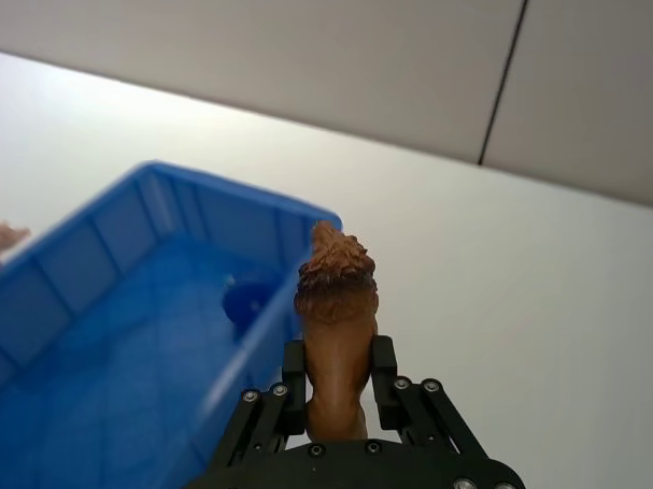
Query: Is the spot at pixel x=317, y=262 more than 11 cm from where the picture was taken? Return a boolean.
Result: true
